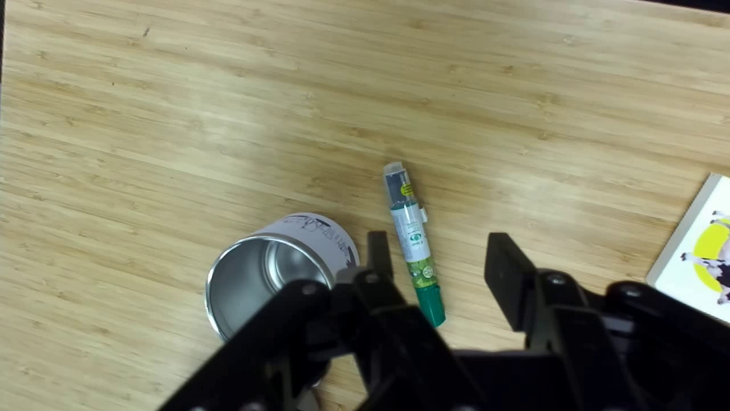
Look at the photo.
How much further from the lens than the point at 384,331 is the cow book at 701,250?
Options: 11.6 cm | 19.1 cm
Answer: 19.1 cm
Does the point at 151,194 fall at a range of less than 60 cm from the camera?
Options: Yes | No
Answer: Yes
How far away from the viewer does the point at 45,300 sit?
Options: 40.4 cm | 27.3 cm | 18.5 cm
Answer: 40.4 cm
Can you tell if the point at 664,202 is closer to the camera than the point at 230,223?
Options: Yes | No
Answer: Yes
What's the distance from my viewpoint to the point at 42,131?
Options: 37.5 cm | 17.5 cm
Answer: 37.5 cm
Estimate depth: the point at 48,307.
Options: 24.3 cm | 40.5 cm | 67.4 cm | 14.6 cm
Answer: 40.5 cm
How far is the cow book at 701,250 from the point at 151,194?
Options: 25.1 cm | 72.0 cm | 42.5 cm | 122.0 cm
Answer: 42.5 cm
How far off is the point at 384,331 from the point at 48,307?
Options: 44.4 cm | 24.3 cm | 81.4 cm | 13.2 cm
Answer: 44.4 cm
